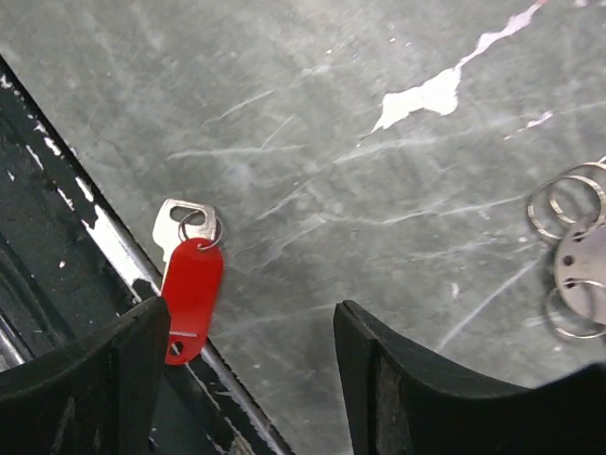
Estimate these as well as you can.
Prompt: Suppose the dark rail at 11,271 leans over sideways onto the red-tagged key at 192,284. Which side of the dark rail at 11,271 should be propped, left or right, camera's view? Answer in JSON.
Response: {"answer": "right"}

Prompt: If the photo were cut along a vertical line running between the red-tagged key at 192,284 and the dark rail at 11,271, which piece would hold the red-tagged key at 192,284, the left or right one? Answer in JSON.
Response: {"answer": "right"}

